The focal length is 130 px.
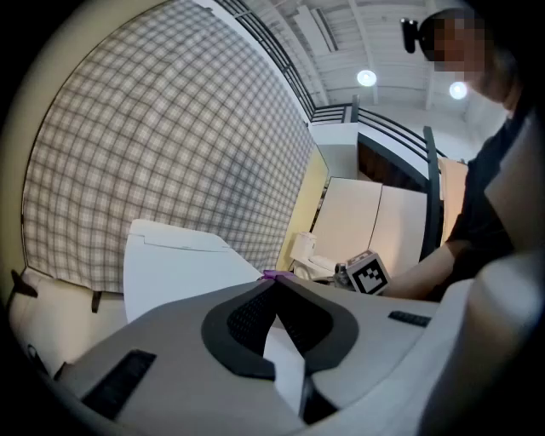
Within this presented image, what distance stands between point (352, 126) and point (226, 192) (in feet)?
9.598

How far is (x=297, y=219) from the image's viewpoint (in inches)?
62.71

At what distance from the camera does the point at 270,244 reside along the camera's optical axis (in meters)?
1.273

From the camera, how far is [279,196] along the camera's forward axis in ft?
3.926

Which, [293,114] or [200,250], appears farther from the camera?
[293,114]

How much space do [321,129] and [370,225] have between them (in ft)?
7.441

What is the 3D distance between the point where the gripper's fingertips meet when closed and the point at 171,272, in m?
0.280

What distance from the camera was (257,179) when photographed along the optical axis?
92.7cm

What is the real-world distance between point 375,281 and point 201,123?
877 millimetres

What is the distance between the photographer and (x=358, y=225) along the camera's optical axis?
1.721 meters

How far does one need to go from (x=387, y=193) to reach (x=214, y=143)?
2.301 m

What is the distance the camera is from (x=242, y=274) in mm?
388

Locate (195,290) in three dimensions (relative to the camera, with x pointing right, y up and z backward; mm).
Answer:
(-165, -157, -225)

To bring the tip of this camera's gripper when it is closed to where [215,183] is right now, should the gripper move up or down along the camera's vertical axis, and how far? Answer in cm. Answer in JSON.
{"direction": "up", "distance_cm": 24.4}

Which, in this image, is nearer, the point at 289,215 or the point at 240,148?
the point at 240,148

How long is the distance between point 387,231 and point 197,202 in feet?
7.308

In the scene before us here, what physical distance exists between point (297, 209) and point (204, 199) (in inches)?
43.09

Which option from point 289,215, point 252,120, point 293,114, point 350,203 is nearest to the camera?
point 252,120

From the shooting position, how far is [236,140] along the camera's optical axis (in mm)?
703

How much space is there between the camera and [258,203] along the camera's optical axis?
0.998m

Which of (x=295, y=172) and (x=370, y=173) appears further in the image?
(x=370, y=173)

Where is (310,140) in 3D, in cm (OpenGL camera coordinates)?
(44.0, 92.1, -137.8)

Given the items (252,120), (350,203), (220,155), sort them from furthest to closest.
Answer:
(350,203) → (252,120) → (220,155)

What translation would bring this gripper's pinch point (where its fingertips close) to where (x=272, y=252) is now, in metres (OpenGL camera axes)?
(-0.025, -0.327, -1.224)

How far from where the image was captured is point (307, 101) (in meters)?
2.440

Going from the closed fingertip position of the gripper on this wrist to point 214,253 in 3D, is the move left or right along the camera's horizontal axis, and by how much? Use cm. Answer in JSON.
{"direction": "left", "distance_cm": 22.6}

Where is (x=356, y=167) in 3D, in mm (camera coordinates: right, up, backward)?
(1904, 1141, -2560)
